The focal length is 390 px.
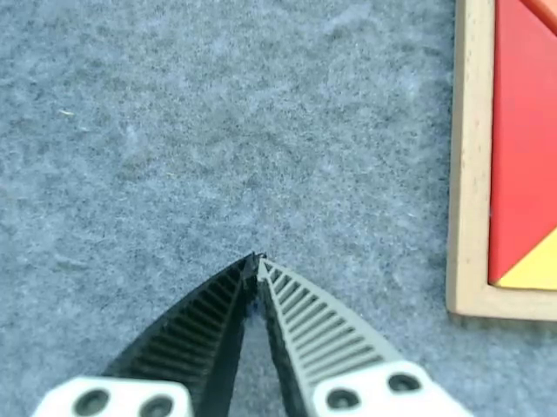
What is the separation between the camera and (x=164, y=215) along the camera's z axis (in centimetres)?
13.6

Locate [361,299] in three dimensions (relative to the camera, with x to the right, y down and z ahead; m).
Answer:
(0.028, 0.030, 0.131)

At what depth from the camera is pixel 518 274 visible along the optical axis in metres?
0.119

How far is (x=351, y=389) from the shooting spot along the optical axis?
0.071m

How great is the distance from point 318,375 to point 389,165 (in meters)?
0.079

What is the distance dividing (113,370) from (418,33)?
0.445ft

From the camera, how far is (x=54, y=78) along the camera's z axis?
141mm

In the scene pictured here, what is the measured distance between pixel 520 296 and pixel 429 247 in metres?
0.029

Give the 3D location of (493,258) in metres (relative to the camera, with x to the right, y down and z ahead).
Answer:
(0.066, 0.015, 0.120)

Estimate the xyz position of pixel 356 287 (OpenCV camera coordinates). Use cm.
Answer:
(2.6, 2.7, 13.1)

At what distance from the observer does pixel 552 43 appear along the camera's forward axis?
0.123 metres

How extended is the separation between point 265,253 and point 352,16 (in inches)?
3.44

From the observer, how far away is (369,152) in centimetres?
13.4

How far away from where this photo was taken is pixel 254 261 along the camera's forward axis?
129 millimetres

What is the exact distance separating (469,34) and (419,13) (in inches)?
0.79

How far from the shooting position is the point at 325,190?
134 millimetres

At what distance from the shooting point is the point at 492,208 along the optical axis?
12.1cm

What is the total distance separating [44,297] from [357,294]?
10.7 centimetres
